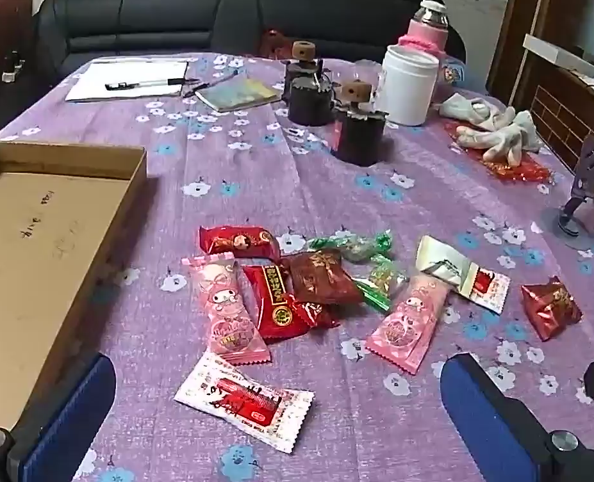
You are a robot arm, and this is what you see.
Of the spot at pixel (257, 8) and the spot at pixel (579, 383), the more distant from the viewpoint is the spot at pixel (257, 8).
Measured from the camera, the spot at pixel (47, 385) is 18.4 centimetres away.
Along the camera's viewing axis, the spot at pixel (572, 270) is 36.0 centimetres out.
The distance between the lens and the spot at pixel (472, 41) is 164.9 centimetres.
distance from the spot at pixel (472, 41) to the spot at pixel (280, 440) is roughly 202.9 centimetres
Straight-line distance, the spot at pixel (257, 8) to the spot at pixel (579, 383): 153.7 centimetres.
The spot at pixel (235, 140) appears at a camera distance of 45.8 centimetres.
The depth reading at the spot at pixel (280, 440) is 20.5 centimetres.
